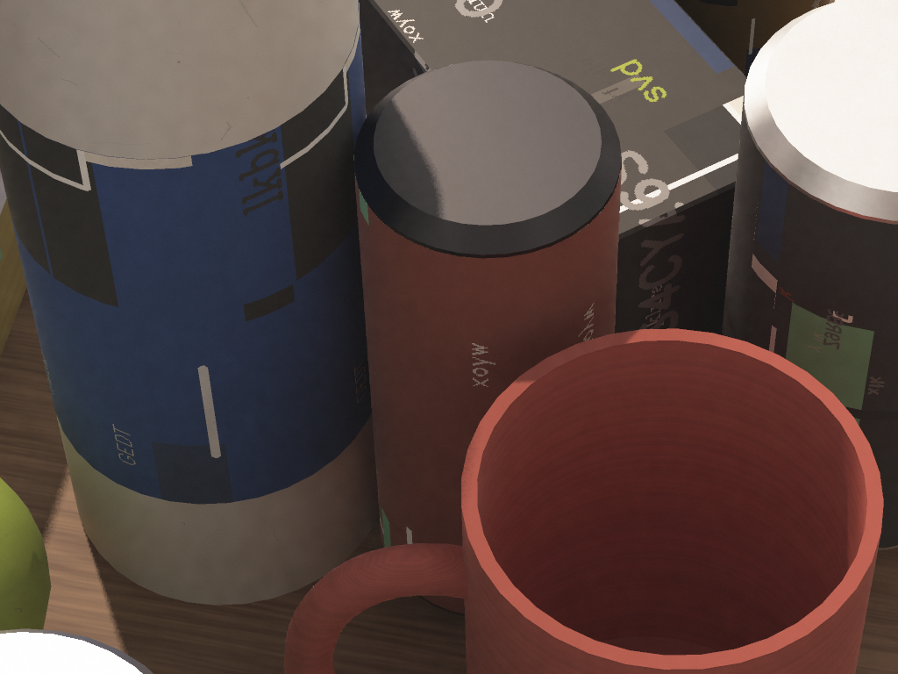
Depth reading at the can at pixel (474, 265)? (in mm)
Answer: About 498 millimeters.
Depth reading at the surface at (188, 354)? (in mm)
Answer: About 530 millimeters.
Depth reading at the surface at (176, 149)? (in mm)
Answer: About 484 millimeters.
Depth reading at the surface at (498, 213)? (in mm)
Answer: About 496 millimeters.
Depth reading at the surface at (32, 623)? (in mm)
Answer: About 563 millimeters.
